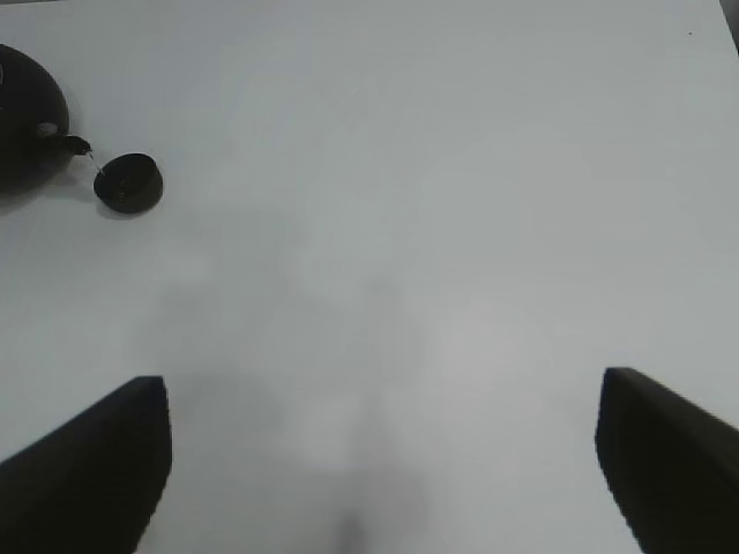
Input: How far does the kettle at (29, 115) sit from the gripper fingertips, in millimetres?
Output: It's 399 mm.
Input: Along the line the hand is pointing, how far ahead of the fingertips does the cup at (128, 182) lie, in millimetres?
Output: 318 mm ahead.
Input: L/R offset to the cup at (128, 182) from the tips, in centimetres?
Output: 16.9 cm to the left to line up with the cup at (128, 182).
